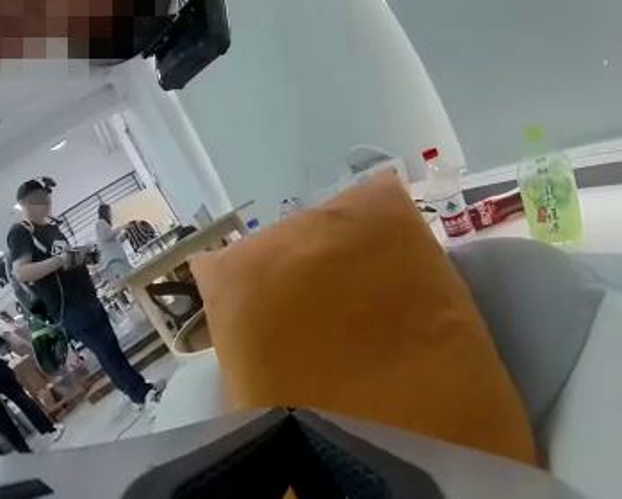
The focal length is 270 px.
(1) Please report the distance between the lens and point (466,364). Round it. Write numbers in words.
Solution: twenty-seven centimetres
(2) Looking at this photo, what's the depth of point (250,212)? Round it. Write numbers in words.
Solution: one hundred ninety-eight centimetres
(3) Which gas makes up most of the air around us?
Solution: Nitrogen
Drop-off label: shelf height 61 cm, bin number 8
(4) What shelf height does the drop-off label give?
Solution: 61 cm
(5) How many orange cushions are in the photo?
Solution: One orange cushion.
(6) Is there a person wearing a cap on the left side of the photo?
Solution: Yes, a person in a dark cap is standing on the left.
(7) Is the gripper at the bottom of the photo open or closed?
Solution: The gripper looks closed, with its dark jaws meeting near the middle.
(8) What's the camera's distance to the pillow at (359,309)? Round it. Write numbers in words.
Solution: thirty-one centimetres
